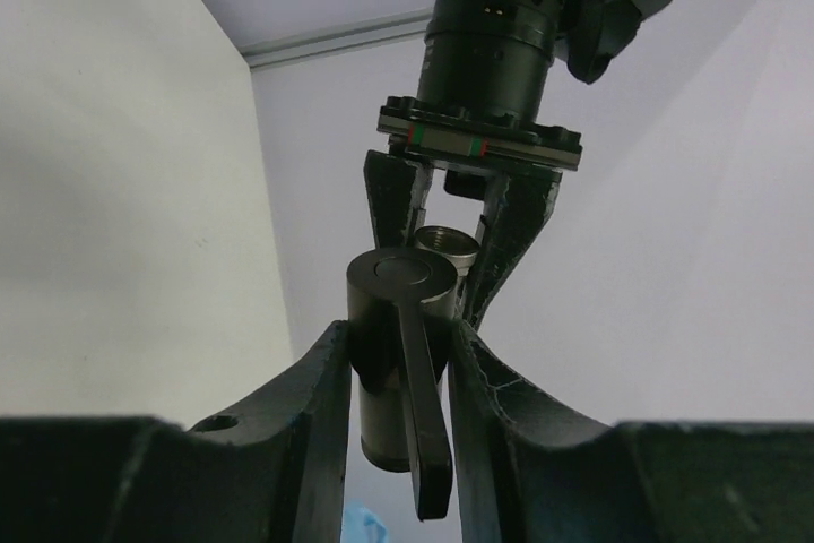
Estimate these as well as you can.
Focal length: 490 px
**I want to know the distance between the gripper fingertips and the flat lever at x=424, y=396. Report lengths in cm. No need to be exact. Answer in JSON.**
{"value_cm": 5}

